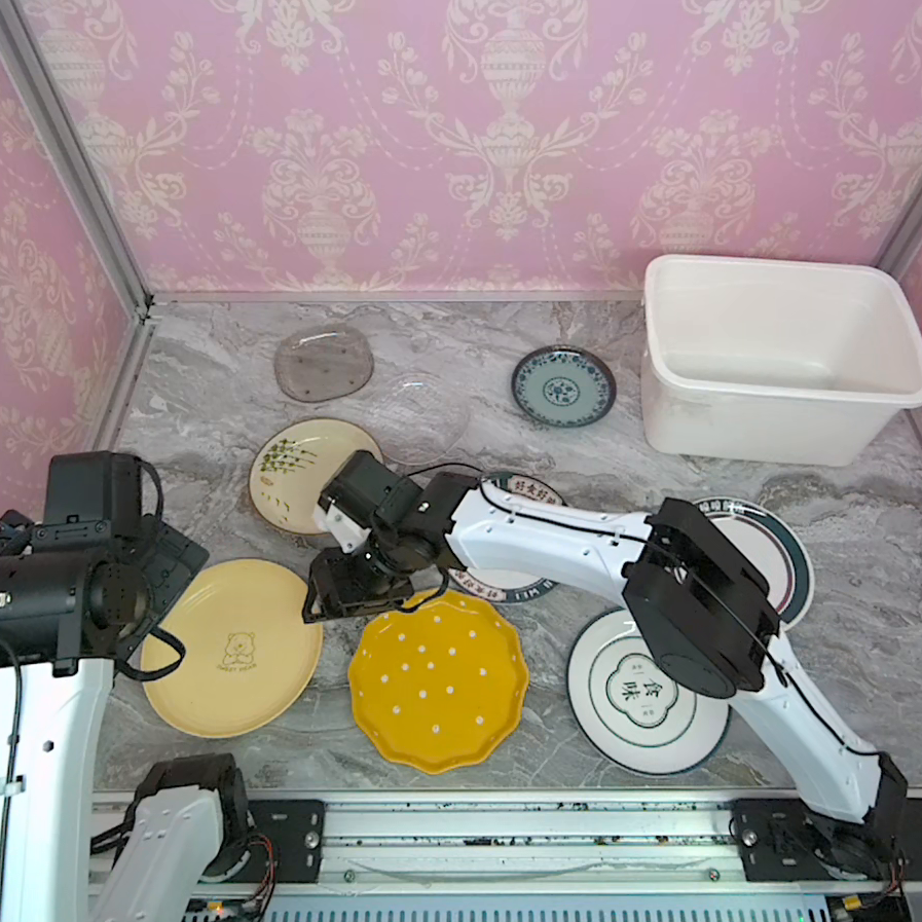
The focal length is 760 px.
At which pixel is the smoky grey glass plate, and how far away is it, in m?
(317, 364), 1.151 m
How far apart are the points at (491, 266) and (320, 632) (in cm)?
63.3
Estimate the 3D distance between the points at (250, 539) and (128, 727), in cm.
24.1
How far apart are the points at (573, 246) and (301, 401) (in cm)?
48.0
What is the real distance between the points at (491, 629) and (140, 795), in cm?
39.0
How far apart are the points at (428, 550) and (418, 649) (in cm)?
24.7
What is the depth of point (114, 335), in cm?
122.4
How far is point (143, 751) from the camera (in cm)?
81.3
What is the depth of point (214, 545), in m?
0.965
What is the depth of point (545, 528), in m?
0.613
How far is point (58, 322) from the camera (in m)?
1.048
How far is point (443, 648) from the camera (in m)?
0.871
